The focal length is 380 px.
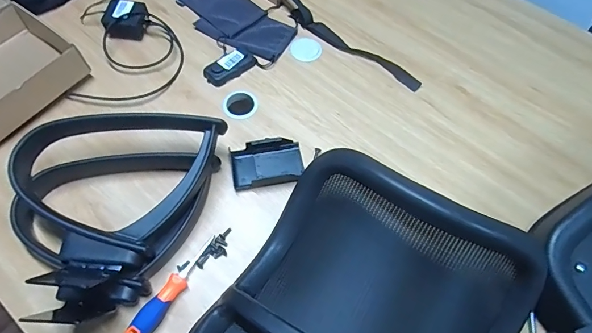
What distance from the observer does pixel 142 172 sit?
0.677 m

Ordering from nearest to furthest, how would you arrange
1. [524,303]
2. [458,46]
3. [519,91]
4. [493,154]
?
[524,303], [493,154], [519,91], [458,46]

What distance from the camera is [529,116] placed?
76.1 cm

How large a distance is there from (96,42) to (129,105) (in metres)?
0.219

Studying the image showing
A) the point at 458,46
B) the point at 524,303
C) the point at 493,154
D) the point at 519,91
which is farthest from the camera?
the point at 458,46

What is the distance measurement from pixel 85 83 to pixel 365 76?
22.59 inches

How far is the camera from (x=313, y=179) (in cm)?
57.8

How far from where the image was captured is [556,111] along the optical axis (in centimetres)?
76.4

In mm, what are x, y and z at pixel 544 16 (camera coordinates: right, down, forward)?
(634, -382, 958)

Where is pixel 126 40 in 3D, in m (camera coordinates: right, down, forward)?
(-0.368, -0.273, 0.816)

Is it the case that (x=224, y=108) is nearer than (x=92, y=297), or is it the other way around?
(x=92, y=297)

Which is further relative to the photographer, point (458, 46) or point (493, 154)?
point (458, 46)

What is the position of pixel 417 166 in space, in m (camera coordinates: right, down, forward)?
(0.226, -0.001, 0.696)

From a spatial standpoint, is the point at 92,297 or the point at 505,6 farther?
the point at 505,6

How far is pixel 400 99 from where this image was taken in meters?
0.768

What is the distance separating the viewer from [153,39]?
2.783 feet

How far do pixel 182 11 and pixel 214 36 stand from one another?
10.3cm

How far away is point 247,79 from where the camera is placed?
0.779 metres

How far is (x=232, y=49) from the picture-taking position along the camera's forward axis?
80.6 cm

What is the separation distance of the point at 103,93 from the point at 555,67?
961mm

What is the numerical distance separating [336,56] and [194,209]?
0.457 m

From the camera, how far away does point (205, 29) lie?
2.804ft

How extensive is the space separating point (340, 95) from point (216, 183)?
311 millimetres
